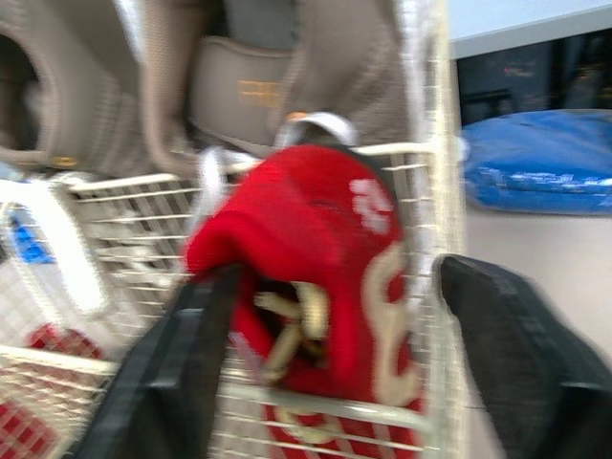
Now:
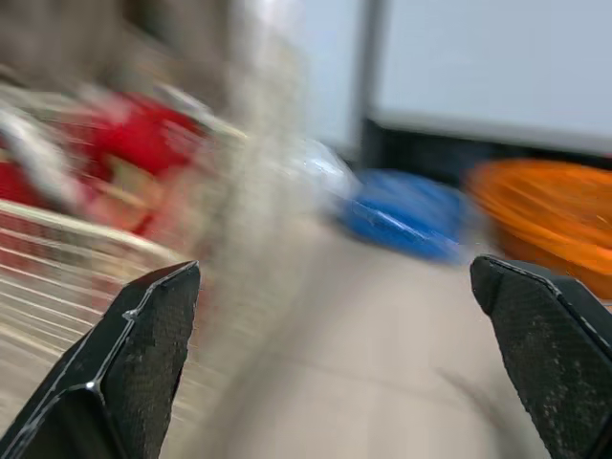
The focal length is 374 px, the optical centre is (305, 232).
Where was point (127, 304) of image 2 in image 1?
on the gripper
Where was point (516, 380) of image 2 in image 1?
on the gripper
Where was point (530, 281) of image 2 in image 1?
on the gripper
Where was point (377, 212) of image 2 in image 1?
[512, 173]
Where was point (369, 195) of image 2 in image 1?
[488, 153]
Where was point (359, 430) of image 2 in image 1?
out of view
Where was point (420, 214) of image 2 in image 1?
[571, 158]
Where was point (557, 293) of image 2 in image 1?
on the gripper
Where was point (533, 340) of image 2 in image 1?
on the gripper
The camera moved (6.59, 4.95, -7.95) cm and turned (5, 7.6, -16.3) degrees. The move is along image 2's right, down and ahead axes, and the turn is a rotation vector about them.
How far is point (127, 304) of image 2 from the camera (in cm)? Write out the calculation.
In image 1: it moves with the camera, so can't triangulate
Depth ≈ 7.0 cm
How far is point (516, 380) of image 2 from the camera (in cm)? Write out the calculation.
In image 1: it moves with the camera, so can't triangulate
Depth ≈ 8.2 cm
